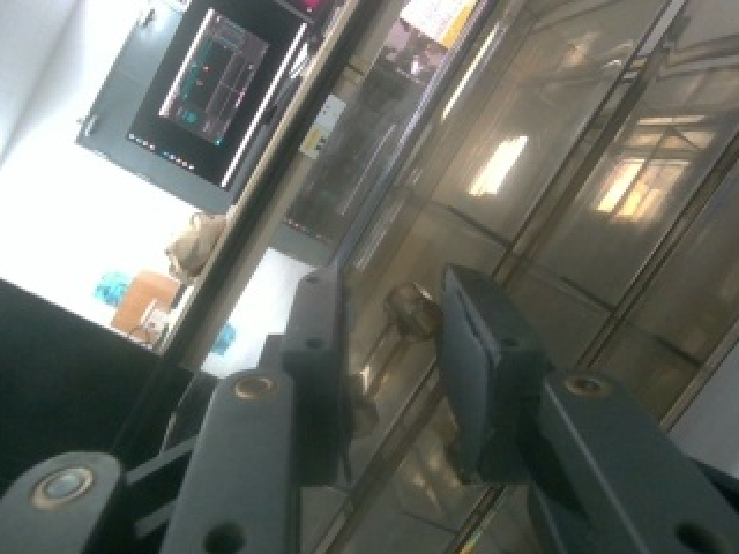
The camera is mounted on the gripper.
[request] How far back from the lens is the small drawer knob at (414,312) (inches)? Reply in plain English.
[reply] Around 3.9 inches.
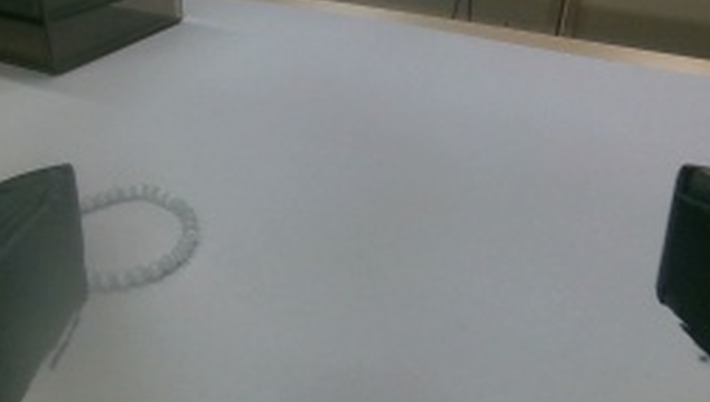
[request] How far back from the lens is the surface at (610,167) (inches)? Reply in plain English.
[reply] Around 12.1 inches.
